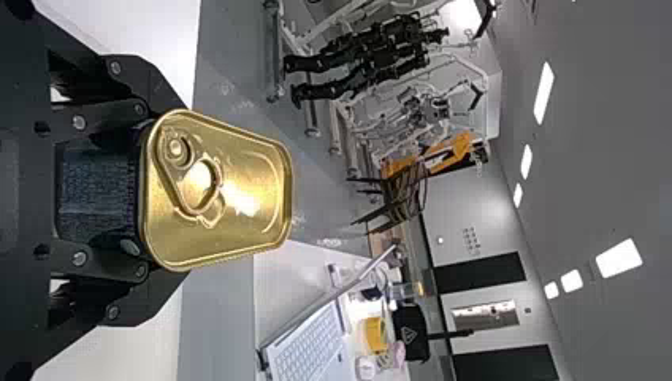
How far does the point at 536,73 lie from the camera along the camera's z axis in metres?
4.93

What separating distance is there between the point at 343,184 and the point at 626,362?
4.18m

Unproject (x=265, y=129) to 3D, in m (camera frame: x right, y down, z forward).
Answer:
(-0.546, -0.435, 2.503)

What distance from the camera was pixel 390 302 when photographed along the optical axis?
157.2 centimetres

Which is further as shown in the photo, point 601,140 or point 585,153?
point 585,153

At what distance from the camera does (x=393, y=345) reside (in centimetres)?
135.2

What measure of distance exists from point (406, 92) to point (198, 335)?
4.21m

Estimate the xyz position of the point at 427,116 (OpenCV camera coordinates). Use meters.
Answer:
(0.943, -0.791, 3.755)

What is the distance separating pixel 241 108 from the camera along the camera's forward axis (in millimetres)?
2283

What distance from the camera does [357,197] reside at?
416.3 cm

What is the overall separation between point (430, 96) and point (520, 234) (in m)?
4.90

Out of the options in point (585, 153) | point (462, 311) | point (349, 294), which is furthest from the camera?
point (462, 311)

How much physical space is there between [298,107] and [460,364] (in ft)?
22.56

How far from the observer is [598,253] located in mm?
4362

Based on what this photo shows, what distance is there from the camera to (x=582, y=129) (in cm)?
401.6

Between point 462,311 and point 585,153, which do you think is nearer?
point 585,153

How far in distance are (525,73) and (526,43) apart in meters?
0.48

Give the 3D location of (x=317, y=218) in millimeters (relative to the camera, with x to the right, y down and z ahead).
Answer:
(-197, 249, 2963)

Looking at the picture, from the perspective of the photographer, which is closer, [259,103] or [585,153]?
[259,103]

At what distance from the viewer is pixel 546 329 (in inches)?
274.71

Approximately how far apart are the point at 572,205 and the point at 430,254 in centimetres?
354.0

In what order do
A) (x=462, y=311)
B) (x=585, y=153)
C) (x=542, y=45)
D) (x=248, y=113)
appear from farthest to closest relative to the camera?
(x=462, y=311)
(x=542, y=45)
(x=585, y=153)
(x=248, y=113)

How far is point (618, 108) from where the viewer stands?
3.24m
